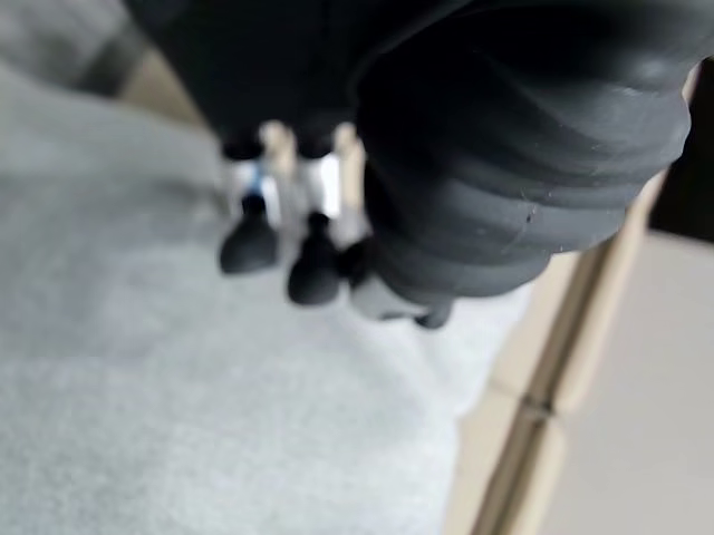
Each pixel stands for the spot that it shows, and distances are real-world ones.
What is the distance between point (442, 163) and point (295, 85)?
0.07 m

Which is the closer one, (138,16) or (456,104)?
(456,104)

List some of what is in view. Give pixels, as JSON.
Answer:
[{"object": "grey cushion", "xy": [167, 424]}]

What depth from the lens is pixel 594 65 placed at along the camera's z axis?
0.05 meters

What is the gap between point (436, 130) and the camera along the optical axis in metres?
0.06

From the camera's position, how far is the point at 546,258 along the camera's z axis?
0.08 meters

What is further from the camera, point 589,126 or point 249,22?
point 249,22

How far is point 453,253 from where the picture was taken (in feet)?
0.25

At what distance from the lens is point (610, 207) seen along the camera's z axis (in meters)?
0.07

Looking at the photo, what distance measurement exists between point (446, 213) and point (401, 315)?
0.162ft

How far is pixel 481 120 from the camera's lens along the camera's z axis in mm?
58

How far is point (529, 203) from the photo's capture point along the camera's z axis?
0.220 ft

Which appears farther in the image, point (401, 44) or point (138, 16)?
point (138, 16)

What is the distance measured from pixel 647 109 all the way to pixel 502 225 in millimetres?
27

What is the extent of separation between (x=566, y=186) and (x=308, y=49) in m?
0.07

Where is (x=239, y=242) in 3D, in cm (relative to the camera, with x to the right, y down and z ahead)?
(-5.3, -1.9, 14.9)

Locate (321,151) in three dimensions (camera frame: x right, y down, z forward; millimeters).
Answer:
(-20, -63, 161)

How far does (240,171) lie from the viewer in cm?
15.3
